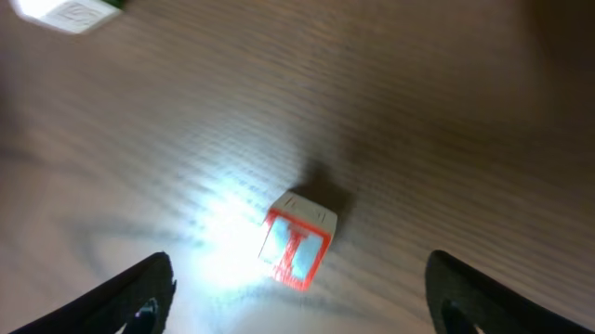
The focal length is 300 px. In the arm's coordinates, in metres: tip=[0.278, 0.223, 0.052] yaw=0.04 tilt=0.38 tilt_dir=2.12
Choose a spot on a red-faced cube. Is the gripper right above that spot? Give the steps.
Red-faced cube: pixel (300, 222)
Spot straight below the gripper: (309, 242)
Offset right in the image ≈ -0.004 m
Offset up in the image ≈ 0.008 m
Image right, in the arm's axes = (cos(yaw), sin(yaw)) = (cos(0.04), sin(0.04)) = (0.999, 0.040)
Image up, in the arm's axes = (-sin(yaw), cos(yaw)) = (-0.040, 0.999)
Move = offset right × image right + offset up × image up = -0.004 × (0.999, 0.040) + 0.008 × (-0.040, 0.999) = (-0.004, 0.008) m
Target = tip + move = (0.278, 0.223) + (-0.004, 0.008) = (0.274, 0.231) m
Length of the move = √((-0.004)² + 0.008²) = 0.009 m
Lined up (within 0.02 m)? 0.009 < 0.02, so yes
